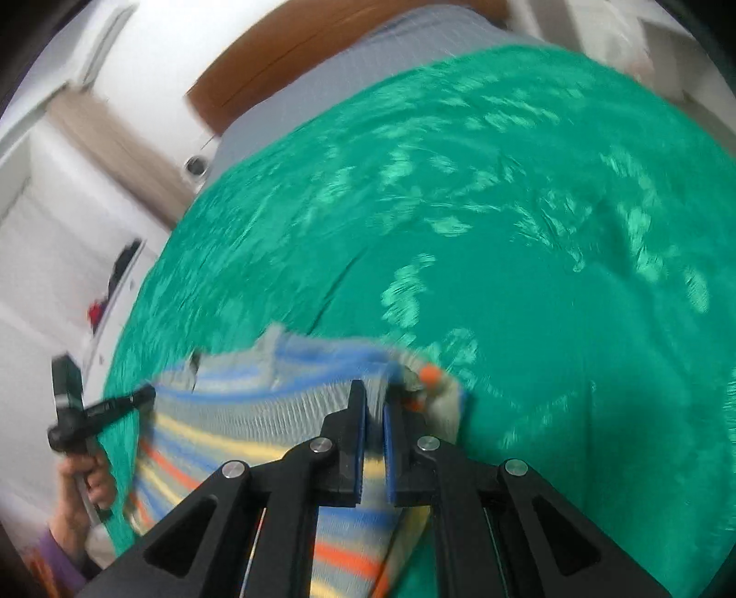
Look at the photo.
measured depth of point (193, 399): 25.5 cm
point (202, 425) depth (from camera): 22.8 cm
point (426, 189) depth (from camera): 24.0 cm
